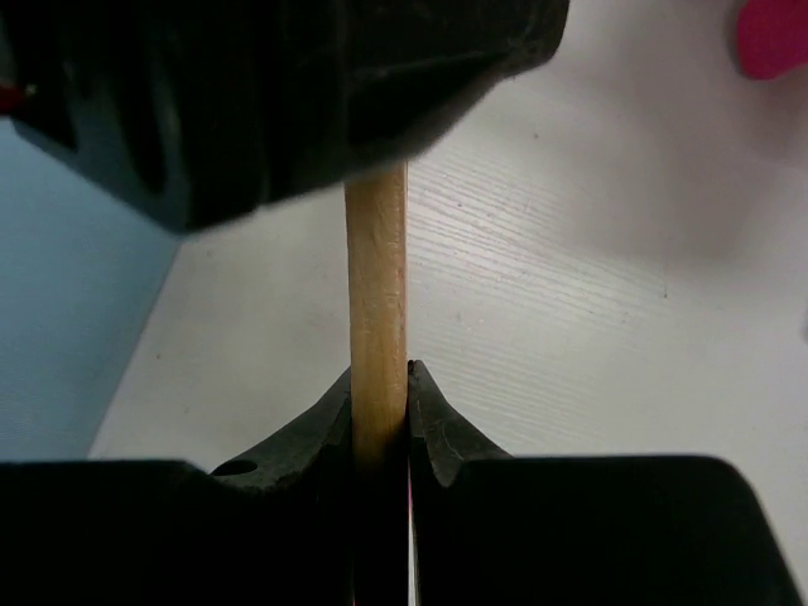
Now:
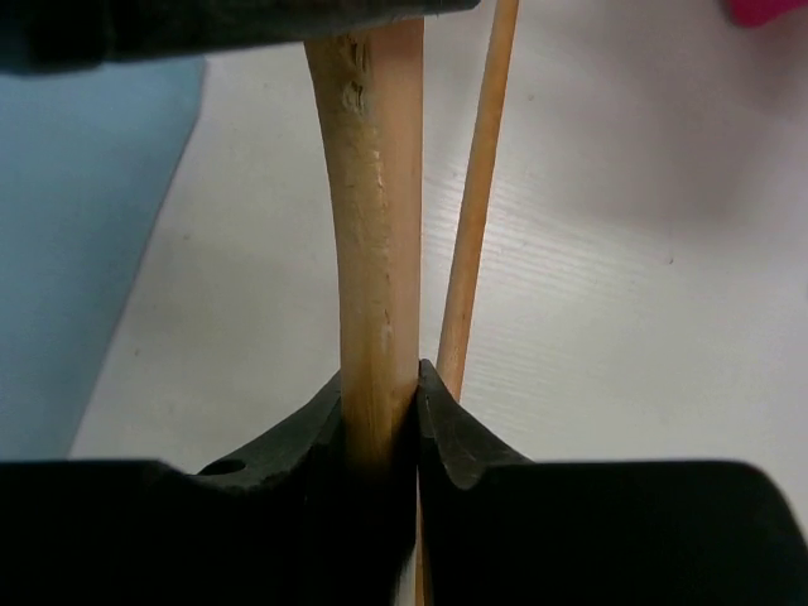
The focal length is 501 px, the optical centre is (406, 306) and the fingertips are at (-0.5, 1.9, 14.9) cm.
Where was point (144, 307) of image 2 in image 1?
[168, 317]
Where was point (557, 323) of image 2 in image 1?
[551, 349]
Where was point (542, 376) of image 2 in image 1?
[533, 398]
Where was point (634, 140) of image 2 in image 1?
[637, 179]
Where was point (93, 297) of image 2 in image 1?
[121, 306]
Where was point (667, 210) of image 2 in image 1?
[666, 249]
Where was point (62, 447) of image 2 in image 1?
[84, 446]
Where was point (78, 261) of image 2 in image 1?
[110, 273]
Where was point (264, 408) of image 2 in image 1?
[273, 410]
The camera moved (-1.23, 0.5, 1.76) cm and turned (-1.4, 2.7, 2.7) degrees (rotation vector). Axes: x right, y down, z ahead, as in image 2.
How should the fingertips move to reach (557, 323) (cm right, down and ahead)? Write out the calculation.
Same point in image 1: (551, 349)
Lens distortion: small
With the camera's turn undone = (551, 349) rotated by (1.4, -2.7, -2.7) degrees = (527, 330)
Parallax in x = 527 − 557 = -30 px
Pixels from centre = 527 − 406 = 121 px
Depth = (focal length × move right − pixels from centre × move ahead) ÷ parallax = (501 × (-1.23) − 121 × 1.76) ÷ (-30) = (-616.23 − 212.96) ÷ (-30) = -829.19 ÷ (-30) = 27.6 cm
Right of the camera = (x − centre x) × depth ÷ focal length = (557 − 406) × 27.6 ÷ 501 = 8.3 cm
Down from the camera = (y − centre y) × depth ÷ focal length = (323 − 306) × 27.6 ÷ 501 = 0.9 cm
From the fingertips = (right, down, depth) − fingertips = (8.3, 0.9, 27.6) − (-0.5, 1.9, 14.9) = (8.8, -1.0, 12.7) cm
Between the fingers? no
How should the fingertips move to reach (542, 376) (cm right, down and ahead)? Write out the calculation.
Same point in image 1: (533, 398)
Lens distortion: small
With the camera's turn undone = (533, 398) rotated by (1.4, -2.7, -2.7) degrees = (512, 379)
Parallax in x = 512 − 542 = -30 px
Pixels from centre = 512 − 406 = 106 px
Depth = (focal length × move right − pixels from centre × move ahead) ÷ parallax = (501 × (-1.23) − 106 × 1.76) ÷ (-30) = (-616.23 − 186.56) ÷ (-30) = -802.79 ÷ (-30) = 26.8 cm
Right of the camera = (x − centre x) × depth ÷ focal length = (542 − 406) × 26.8 ÷ 501 = 7.3 cm
Down from the camera = (y − centre y) × depth ÷ focal length = (376 − 306) × 26.8 ÷ 501 = 3.7 cm
From the fingertips = (right, down, depth) − fingertips = (7.3, 3.7, 26.8) − (-0.5, 1.9, 14.9) = (7.8, 1.8, 11.9) cm
Between the fingers? no
